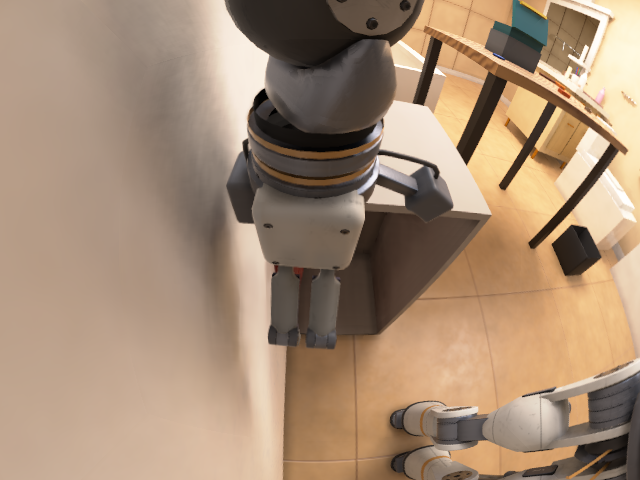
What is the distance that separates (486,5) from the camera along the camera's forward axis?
2.070 m

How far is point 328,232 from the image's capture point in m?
0.114

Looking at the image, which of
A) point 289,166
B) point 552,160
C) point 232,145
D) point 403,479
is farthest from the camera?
point 552,160

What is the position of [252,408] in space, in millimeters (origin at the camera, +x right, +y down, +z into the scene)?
(-78, 194, 244)

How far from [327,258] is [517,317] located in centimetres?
129.0

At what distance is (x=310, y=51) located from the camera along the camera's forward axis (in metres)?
0.061

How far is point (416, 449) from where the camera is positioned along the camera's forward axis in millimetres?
581

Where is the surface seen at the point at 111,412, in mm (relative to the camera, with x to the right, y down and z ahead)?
(-61, 51, 45)

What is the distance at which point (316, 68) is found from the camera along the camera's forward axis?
0.068m

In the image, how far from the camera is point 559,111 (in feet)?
4.477

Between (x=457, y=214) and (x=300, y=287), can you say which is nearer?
(x=457, y=214)

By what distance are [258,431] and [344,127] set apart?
35.7 cm

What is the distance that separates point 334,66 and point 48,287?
3.63 inches

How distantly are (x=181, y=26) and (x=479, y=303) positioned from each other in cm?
125.2

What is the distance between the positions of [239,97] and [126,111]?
13.2 cm

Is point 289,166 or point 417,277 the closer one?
point 289,166

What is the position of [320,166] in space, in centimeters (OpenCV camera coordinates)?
(0.0, -2.8, 9.5)

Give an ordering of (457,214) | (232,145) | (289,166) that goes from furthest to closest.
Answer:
(457,214) > (232,145) > (289,166)

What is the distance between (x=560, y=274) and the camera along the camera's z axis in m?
1.091

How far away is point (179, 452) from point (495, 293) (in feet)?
4.289

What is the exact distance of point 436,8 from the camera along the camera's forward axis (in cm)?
233.2

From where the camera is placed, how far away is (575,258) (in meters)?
1.003

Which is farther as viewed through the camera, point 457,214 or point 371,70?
point 457,214
